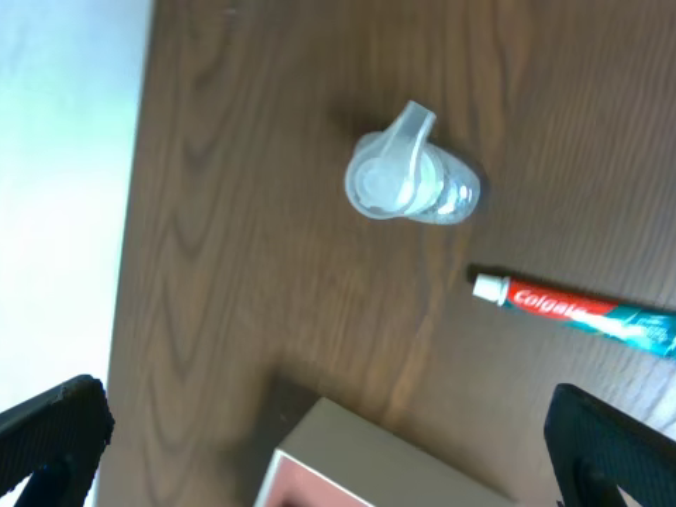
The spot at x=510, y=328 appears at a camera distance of 0.37 metres.
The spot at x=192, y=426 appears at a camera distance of 0.51 metres.
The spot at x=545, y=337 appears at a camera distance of 0.36 metres.
